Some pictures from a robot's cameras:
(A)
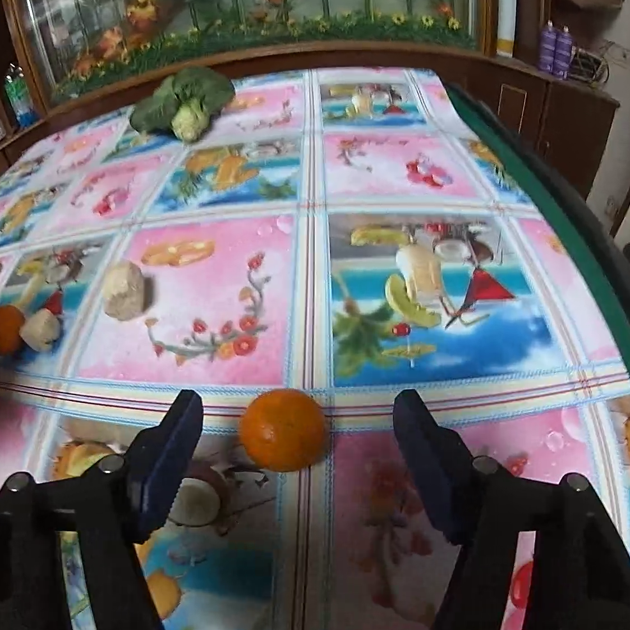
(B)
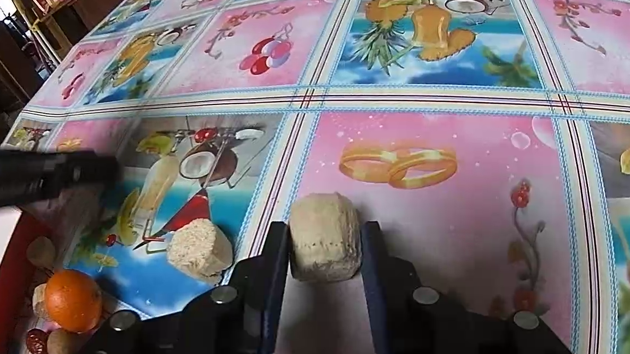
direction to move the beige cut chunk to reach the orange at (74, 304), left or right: left
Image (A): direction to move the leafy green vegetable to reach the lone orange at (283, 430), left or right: right
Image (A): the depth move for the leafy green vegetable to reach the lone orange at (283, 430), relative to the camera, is closer
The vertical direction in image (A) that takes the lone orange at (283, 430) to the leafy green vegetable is up.
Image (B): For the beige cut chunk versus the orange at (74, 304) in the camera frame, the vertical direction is up.
